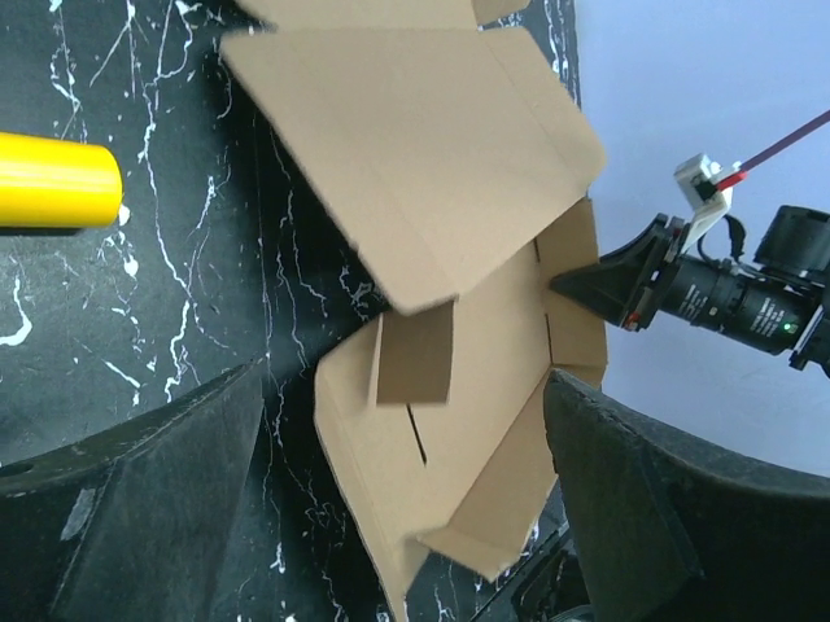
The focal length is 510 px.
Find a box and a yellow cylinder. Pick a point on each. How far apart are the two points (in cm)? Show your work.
Box: at (433, 130), depth ≈ 31.6 cm
Yellow cylinder: at (61, 184), depth ≈ 16.8 cm
Gap across the image ≈ 15.0 cm
Depth gap = 31.6 − 16.8 = 14.8 cm
Total distance = √(gap across the image² + depth gap²) = √(15.0² + 14.8²) = 21.1 cm
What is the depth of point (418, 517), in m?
0.359
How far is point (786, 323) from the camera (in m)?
0.414
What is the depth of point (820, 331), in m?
0.407
